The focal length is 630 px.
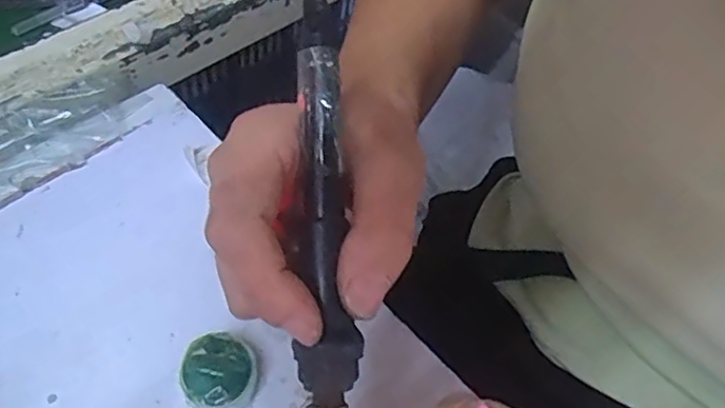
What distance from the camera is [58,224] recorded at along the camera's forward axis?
0.33 m

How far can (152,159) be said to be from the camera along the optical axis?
363 mm

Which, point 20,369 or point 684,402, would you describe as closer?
point 20,369

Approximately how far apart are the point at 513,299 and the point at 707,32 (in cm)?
20.8

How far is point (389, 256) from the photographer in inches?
8.06

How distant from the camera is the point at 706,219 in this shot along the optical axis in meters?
0.23

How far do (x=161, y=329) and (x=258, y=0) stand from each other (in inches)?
10.04

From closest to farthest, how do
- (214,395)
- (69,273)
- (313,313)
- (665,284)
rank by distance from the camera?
(313,313) < (665,284) < (214,395) < (69,273)

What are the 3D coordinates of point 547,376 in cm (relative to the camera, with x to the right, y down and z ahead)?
(12.6, 11.7, 45.8)

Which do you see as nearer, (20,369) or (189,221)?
(20,369)

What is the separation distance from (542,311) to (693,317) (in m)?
0.13

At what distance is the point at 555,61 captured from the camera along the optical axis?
278 millimetres

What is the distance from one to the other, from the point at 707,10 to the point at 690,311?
4.32 inches

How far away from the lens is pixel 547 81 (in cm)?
28.3

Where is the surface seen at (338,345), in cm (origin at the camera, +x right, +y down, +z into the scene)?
(-0.8, 4.4, 20.4)

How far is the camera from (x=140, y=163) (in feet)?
1.18

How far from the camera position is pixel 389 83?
0.921 ft

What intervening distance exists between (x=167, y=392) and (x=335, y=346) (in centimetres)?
12.2

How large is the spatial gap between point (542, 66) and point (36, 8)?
1.094 feet

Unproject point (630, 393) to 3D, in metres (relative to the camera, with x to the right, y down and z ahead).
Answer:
(0.138, 0.097, 0.348)

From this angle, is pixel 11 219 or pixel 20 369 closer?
pixel 20 369

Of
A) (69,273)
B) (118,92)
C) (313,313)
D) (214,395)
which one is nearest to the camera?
(313,313)

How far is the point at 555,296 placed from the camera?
369 millimetres
